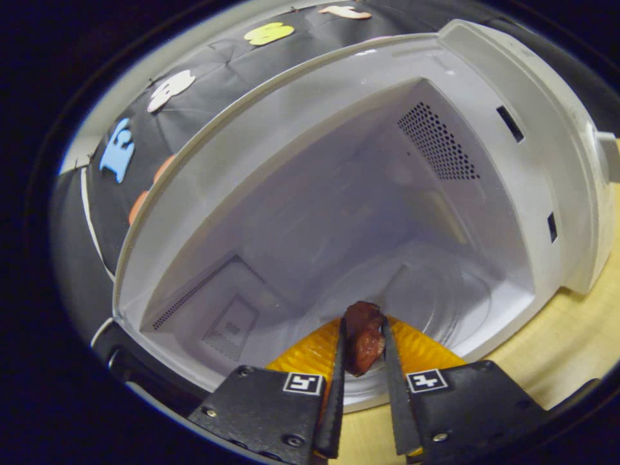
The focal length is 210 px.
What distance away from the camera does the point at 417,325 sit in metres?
0.18

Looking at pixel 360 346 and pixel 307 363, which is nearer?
pixel 307 363

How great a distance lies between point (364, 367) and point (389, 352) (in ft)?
0.08

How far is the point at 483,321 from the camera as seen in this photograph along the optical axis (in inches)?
4.65

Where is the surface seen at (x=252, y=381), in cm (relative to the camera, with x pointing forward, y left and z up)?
(5.8, 2.7, -6.4)

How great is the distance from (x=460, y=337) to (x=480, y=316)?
0.03 metres

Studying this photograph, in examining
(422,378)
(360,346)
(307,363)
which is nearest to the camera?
(422,378)

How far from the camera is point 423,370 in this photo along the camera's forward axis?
0.06m

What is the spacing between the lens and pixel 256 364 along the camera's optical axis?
0.628 ft

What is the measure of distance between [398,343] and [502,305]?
0.12 metres

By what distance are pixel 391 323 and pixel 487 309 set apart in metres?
0.11

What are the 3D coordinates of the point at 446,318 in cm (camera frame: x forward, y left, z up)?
(15.8, -13.3, -10.1)

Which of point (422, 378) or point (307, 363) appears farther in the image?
point (307, 363)

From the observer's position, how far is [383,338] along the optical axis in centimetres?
10.2

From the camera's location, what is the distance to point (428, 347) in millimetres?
79

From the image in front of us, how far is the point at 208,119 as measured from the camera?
1.661 ft

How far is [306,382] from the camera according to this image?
0.06 m
